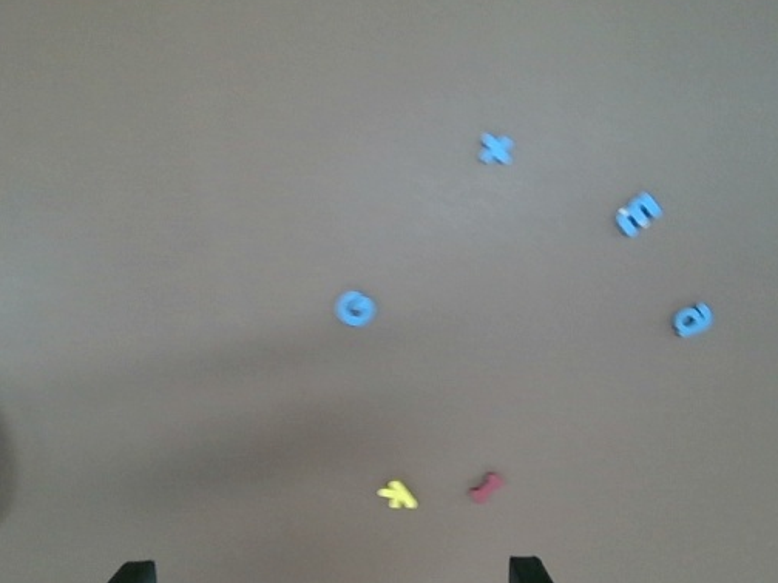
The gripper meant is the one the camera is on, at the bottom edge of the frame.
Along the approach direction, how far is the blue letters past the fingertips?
0.411 meters in the pointing direction.

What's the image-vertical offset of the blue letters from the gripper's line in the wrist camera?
Go 0.054 meters up.

